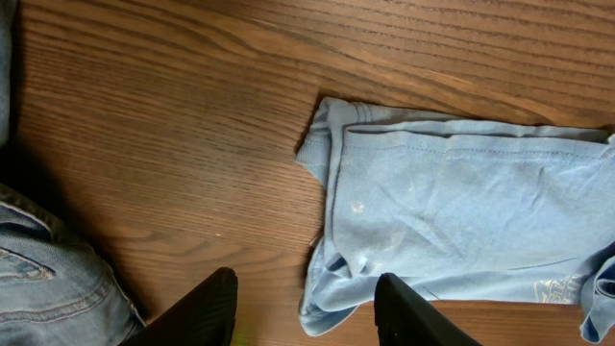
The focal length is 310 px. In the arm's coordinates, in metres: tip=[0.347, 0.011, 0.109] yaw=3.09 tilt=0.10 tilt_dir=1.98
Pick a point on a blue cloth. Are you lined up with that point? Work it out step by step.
Blue cloth: at (468, 210)
Going straight down, the gripper lands at: (298, 130)
Gap right in the image: about 0.128 m
Gap up in the image: about -0.067 m
Image right, in the arm's axes = (cos(yaw), sin(yaw)) = (cos(3.09), sin(3.09)) = (-0.999, 0.052)
Image up, in the arm's axes = (-sin(yaw), cos(yaw)) = (-0.052, -0.999)
Move = gap right * image right + gap up * image up = 0.128 * (-0.999, 0.052) + (-0.067) * (-0.052, -0.999) = (-0.124, 0.074) m
New position = tip + move = (0.347, 0.011) + (-0.124, 0.074) = (0.223, 0.085) m
Distance to move = sqrt((-0.124)^2 + 0.074^2) = 0.144 m
Lined up (within 0.02 m)? 0.144 >= 0.02, so no
